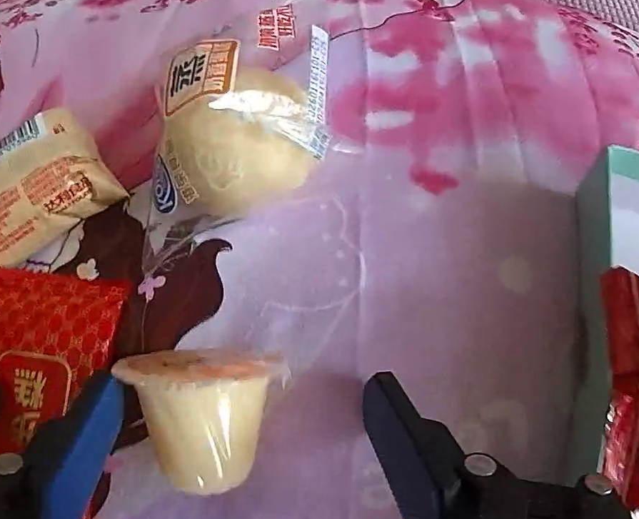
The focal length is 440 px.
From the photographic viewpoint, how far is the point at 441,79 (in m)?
0.183

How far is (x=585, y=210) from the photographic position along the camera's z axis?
14.2 cm

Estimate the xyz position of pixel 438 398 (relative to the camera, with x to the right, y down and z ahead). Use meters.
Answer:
(0.037, 0.042, 0.127)

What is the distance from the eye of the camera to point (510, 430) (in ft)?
0.397

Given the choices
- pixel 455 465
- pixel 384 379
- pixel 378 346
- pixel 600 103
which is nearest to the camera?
pixel 455 465

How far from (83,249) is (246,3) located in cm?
16.4

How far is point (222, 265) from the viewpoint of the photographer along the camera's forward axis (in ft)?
0.488

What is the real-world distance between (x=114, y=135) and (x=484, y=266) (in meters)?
0.163

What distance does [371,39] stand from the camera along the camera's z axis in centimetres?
19.7

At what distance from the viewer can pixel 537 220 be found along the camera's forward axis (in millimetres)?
152

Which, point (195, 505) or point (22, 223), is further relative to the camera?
point (22, 223)

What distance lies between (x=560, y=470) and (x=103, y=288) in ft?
0.551

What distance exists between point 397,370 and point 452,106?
0.373 feet

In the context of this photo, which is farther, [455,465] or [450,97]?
[450,97]

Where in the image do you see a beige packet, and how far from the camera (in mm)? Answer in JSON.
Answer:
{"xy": [16, 205], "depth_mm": 131}

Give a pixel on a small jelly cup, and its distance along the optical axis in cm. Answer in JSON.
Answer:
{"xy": [205, 420], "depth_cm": 9.8}

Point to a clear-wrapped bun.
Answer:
(238, 150)

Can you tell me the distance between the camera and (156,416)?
9.9cm

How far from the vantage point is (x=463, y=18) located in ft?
0.671

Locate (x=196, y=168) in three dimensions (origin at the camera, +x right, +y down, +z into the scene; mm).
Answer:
(-35, -26, 121)
